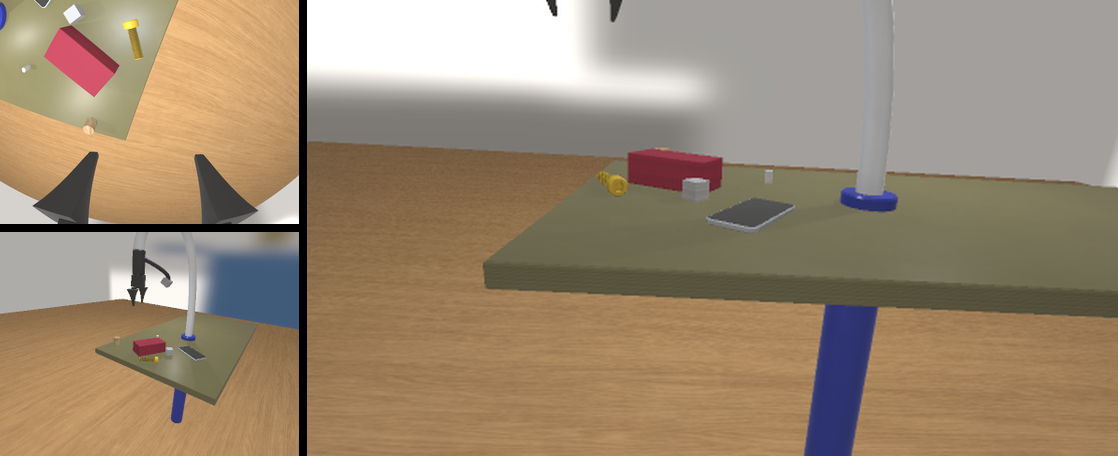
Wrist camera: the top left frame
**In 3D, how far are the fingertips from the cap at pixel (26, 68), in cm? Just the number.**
40.8

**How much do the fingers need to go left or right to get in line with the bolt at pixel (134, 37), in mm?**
left by 28

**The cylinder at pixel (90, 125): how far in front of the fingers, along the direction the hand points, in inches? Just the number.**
8.8

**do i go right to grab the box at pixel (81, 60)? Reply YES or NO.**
NO.

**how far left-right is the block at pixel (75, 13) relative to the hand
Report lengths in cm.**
left by 14.6

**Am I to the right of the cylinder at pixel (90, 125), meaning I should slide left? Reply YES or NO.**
YES.

